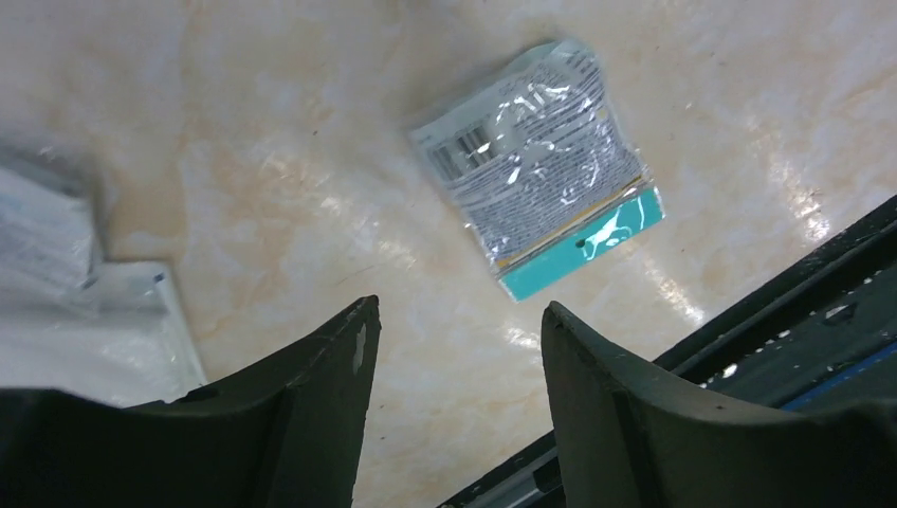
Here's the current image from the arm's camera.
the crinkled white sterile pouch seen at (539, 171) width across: 6.8 centimetres.
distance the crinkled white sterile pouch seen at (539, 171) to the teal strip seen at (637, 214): 5.6 centimetres.
